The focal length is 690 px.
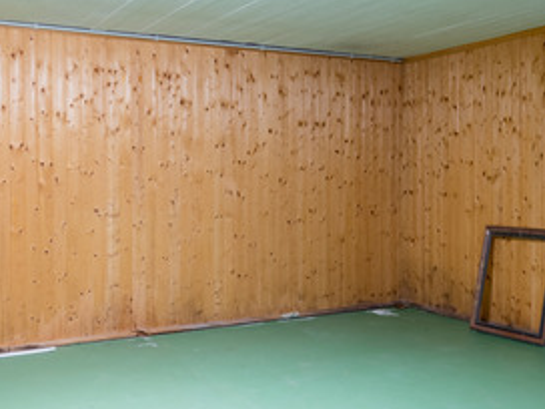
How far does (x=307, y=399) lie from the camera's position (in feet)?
12.9

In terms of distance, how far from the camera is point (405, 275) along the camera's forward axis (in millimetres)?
6699

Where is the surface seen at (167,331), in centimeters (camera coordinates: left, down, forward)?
(84, 101, 556)

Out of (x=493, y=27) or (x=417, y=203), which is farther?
(x=417, y=203)

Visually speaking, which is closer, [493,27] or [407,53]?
[493,27]

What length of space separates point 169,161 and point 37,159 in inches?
40.9

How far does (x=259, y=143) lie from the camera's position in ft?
19.6

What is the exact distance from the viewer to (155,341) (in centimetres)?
526

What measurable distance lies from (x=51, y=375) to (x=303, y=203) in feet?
8.83

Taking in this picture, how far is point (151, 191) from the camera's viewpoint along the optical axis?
5.54m

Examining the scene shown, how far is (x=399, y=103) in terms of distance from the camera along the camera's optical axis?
6.68 meters

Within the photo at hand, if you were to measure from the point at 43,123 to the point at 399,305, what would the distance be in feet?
11.9

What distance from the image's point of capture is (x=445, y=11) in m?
4.68

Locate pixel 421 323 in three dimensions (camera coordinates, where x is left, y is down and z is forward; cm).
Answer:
(-125, 99, 586)

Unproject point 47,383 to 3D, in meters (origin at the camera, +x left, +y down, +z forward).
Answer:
(1.36, 1.08, 4.22)

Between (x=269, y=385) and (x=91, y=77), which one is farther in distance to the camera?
(x=91, y=77)

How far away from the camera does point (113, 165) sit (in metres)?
5.36

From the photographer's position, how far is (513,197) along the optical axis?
559 cm

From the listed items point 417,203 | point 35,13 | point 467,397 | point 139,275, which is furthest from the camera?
point 417,203

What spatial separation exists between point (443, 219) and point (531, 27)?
1.85 m

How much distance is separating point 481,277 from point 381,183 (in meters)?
1.36

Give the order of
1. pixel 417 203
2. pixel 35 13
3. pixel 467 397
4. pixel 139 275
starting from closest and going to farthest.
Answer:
pixel 467 397, pixel 35 13, pixel 139 275, pixel 417 203

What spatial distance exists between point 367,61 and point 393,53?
11.4 inches
